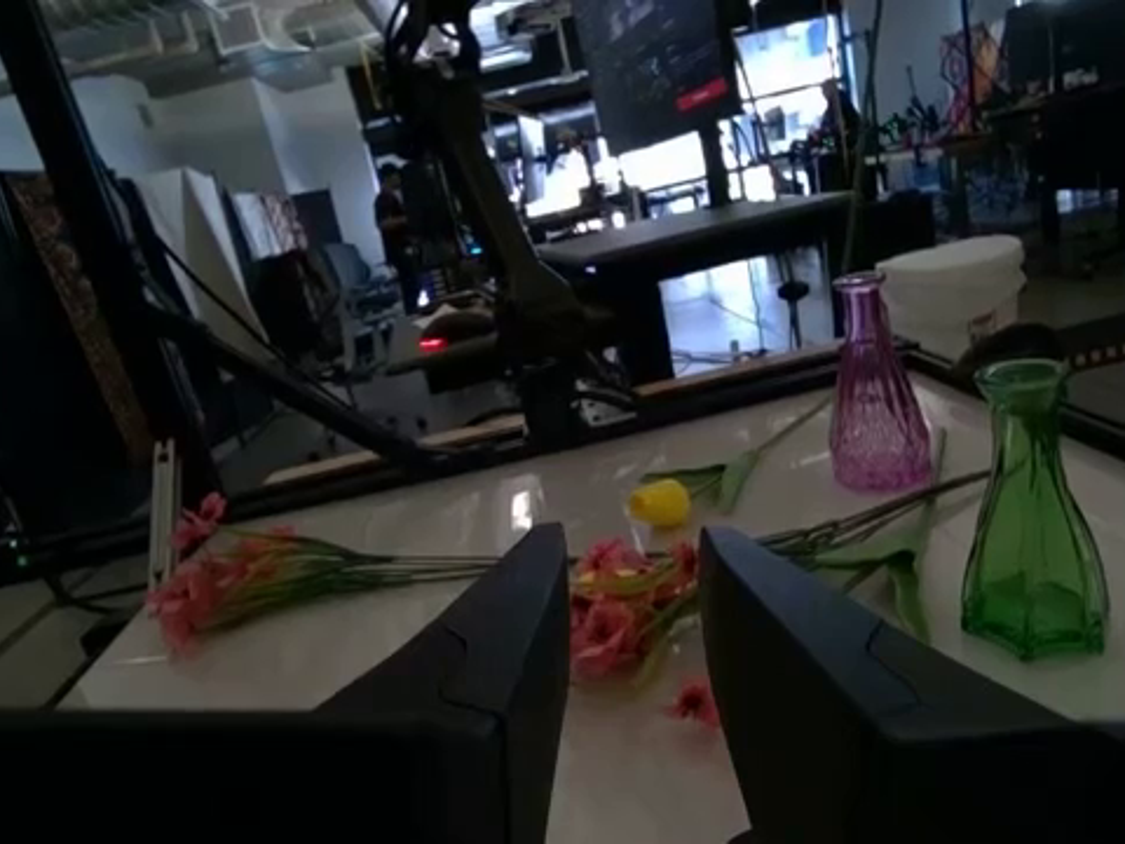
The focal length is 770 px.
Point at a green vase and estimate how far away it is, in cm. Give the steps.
Pixel: (1037, 582)
Edge pixels: (1035, 359), (1035, 657)
Size in the image = 657 - 359 = 298 px
Physical size: about 13.5 cm
Depth = focal length * physical size / size in the image = 770 * 13.5 / 298 = 34.9 cm
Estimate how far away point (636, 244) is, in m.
1.133
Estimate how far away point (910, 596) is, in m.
0.388
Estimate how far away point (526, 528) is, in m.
0.603
